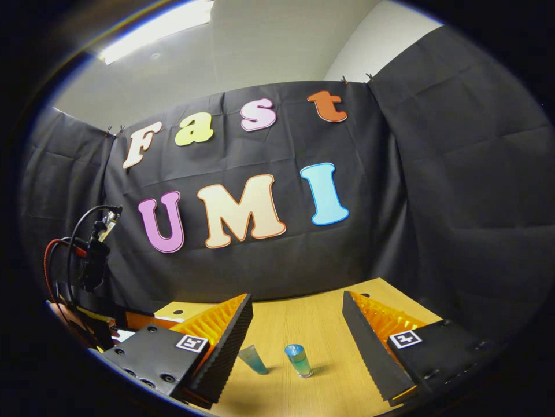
What distance separates the spot at column 188, row 241 from the camera in cm? Number only. 90.0
Give me the depth of the spot at column 418, row 147. Answer in cm. Number only. 69.2
What's the depth of the spot at column 434, row 231 in this frame in cm? Number only. 62.9
